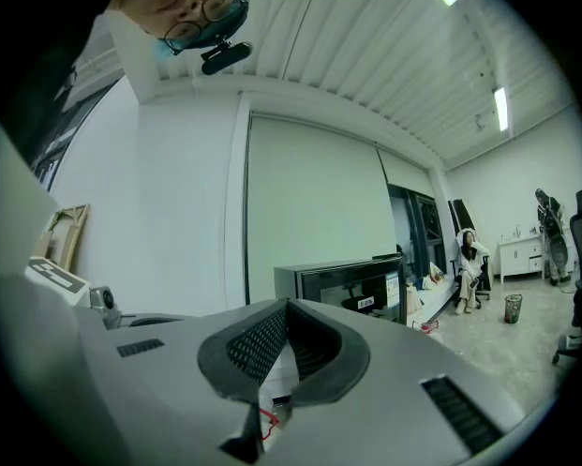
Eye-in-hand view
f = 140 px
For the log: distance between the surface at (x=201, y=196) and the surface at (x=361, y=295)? It comes to 1019 millimetres.
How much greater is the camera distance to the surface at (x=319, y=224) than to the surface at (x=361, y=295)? Around 855 millimetres deeper.
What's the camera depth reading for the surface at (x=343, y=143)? Maybe 1507 millimetres.
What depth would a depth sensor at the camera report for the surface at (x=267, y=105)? About 1189 millimetres from the camera.
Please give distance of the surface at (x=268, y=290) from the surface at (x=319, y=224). Just about 674 millimetres.
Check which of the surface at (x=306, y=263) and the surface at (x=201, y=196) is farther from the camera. The surface at (x=306, y=263) is deeper.
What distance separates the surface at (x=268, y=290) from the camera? It's about 981 millimetres away.
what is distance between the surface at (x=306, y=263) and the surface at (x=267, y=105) I get 1639 millimetres.
